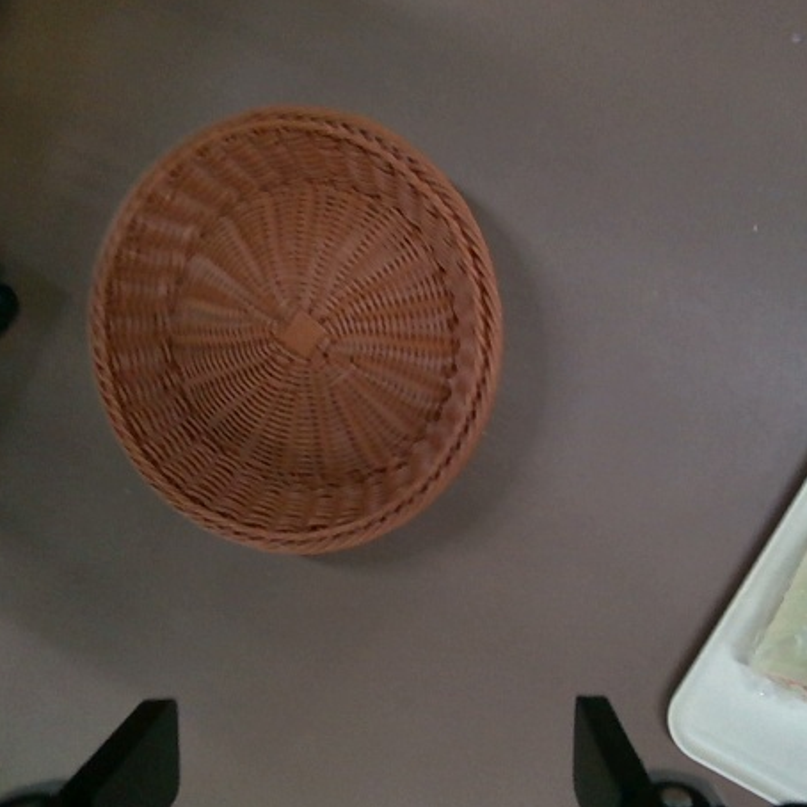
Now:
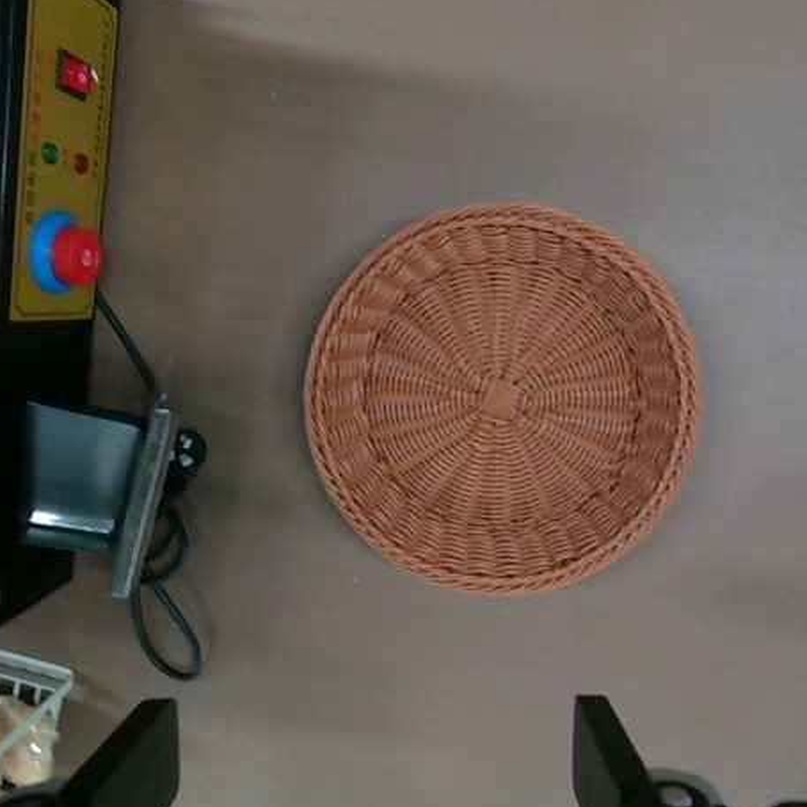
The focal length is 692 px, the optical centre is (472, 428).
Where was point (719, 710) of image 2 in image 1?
[468, 759]
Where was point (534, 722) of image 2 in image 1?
[268, 705]
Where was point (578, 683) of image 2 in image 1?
[324, 677]
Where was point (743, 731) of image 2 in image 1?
[491, 793]
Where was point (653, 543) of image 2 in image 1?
[438, 544]
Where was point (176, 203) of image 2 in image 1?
[49, 52]
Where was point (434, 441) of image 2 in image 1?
[230, 362]
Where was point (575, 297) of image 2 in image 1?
[409, 246]
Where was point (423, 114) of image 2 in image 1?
[307, 16]
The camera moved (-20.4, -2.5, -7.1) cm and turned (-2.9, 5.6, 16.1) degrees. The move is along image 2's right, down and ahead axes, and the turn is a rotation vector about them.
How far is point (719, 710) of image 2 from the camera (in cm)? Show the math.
Same point in image 1: (468, 759)
Lens distortion: small
With the camera's turn undone = (468, 759) rotated by (2.9, -5.6, -16.1) degrees = (487, 715)
Parallax in x = 487 - 719 = -232 px
Pixels from centre = 487 - 472 = 15 px
Depth = (focal length · move right - pixels from centre · move ahead) / parallax = (692 · (-20.4) - 15 · (-7.1)) / (-232) = (-14116.8 - (-106.5)) / (-232) = -14010.3 / (-232) = 60.4 cm
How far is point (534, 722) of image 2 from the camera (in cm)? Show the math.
Same point in image 1: (268, 705)
Lens distortion: small
With the camera's turn undone = (268, 705) rotated by (2.9, -5.6, -16.1) degrees = (280, 728)
Parallax in x = 280 - 534 = -254 px
Pixels from centre = 280 - 472 = -192 px
Depth = (focal length · move right - pixels from centre · move ahead) / parallax = (692 · (-20.4) - (-192) · (-7.1)) / (-254) = (-14116.8 - 1363.2) / (-254) = -15480 / (-254) = 60.9 cm
